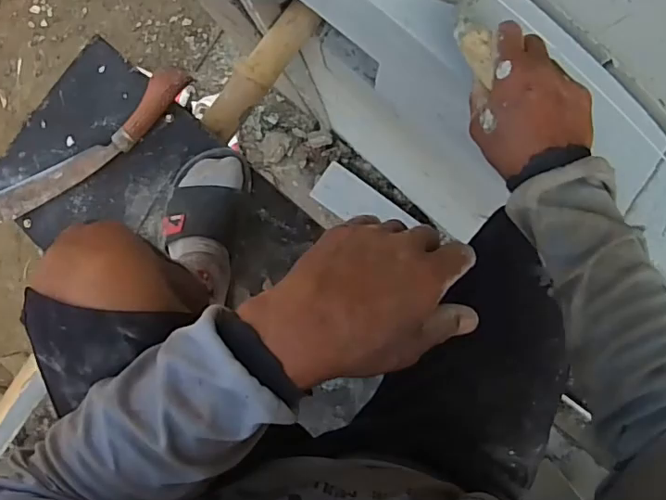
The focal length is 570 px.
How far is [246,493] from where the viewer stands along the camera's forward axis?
1.211 feet

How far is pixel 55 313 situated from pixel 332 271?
174 millimetres

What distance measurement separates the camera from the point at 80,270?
321 millimetres

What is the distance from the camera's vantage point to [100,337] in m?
0.321

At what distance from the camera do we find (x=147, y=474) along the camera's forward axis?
0.950 feet

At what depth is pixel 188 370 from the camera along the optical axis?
0.286m

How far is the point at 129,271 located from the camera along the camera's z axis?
1.112ft

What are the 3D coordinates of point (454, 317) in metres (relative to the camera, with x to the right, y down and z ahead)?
(0.074, 0.042, 0.340)

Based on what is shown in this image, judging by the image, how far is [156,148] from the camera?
0.757 meters

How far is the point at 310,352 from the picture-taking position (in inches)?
10.93

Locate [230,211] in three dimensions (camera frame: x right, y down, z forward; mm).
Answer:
(-131, -48, 727)

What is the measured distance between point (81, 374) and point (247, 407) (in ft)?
0.398

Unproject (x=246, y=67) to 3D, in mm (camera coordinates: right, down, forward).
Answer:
(-127, -268, 807)

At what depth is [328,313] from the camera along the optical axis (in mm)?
283

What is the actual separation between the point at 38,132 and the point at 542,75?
2.295 feet
